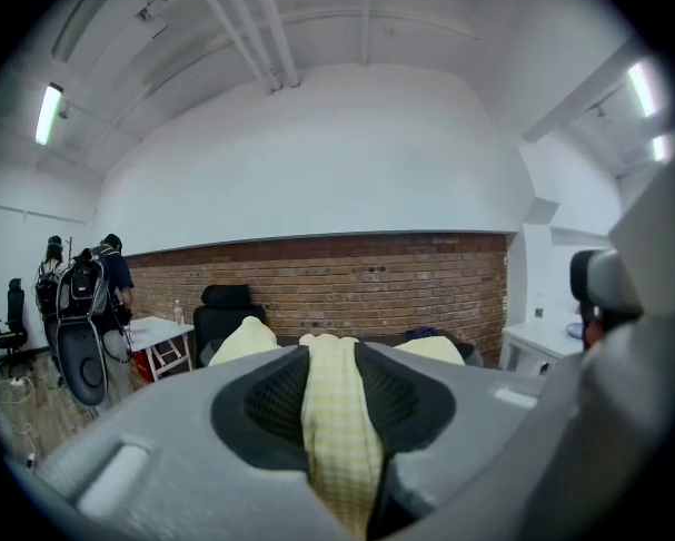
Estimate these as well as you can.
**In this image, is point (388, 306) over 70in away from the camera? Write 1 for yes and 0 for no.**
0

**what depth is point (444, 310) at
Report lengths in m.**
It's 1.075m away.

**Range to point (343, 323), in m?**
About 1.108m.

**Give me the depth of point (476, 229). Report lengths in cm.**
Somewhere near 93.3cm.

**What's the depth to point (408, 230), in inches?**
That's 38.6in.

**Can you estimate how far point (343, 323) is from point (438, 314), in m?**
Close to 0.684m.

